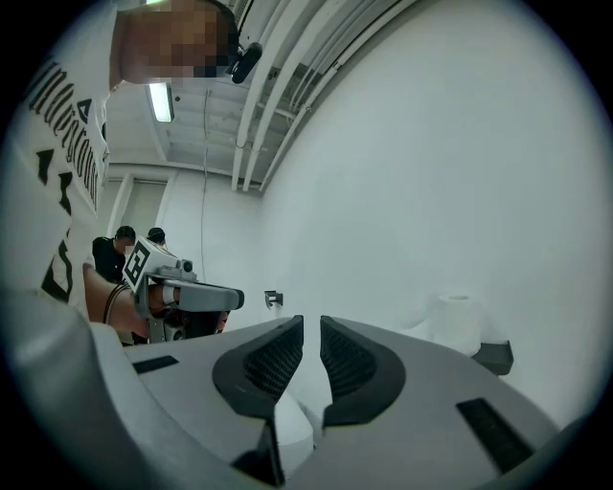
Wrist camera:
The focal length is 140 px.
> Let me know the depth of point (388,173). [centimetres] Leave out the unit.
41.4
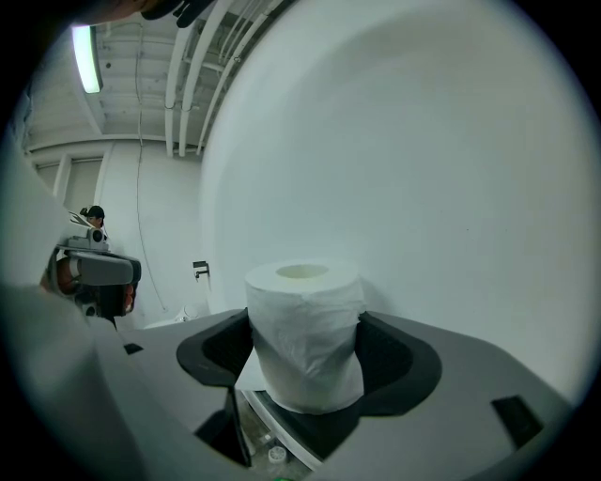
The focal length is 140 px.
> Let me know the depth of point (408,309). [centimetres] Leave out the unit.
9.1
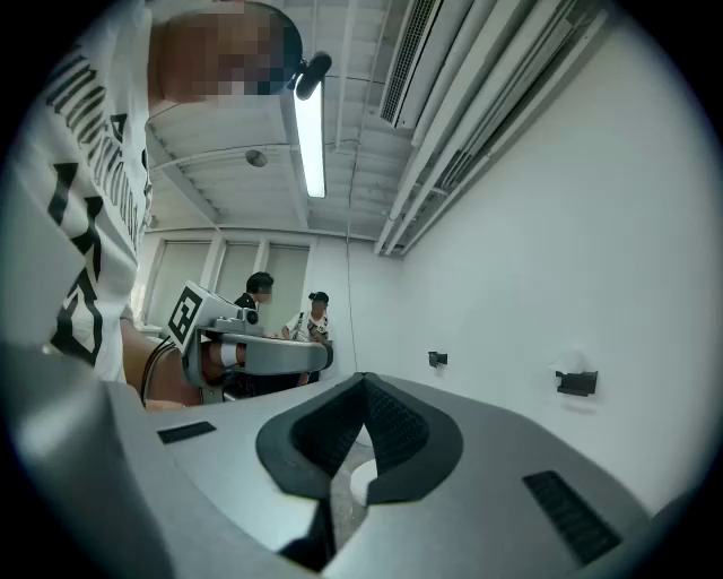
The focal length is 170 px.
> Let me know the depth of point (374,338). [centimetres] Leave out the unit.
256.2
